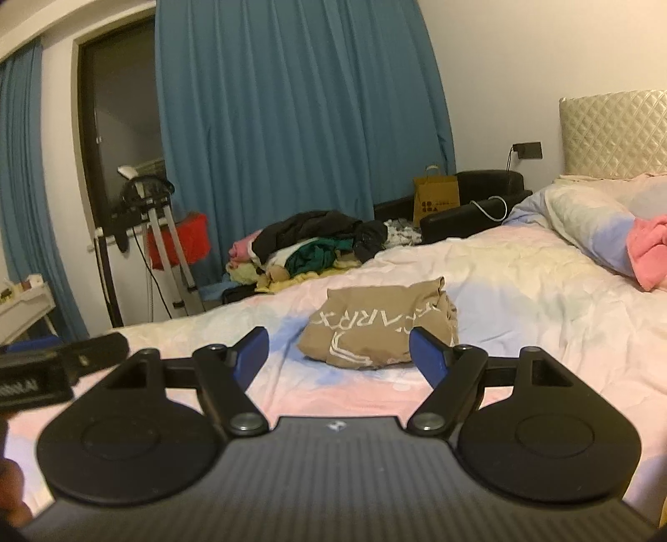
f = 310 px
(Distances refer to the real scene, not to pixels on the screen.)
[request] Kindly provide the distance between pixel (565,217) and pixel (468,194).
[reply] About 1.0 meters.
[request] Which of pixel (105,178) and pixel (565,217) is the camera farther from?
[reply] My answer is pixel (105,178).
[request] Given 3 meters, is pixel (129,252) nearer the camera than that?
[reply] Yes.
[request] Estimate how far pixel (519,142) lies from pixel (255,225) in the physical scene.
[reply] Close to 1.5 meters.
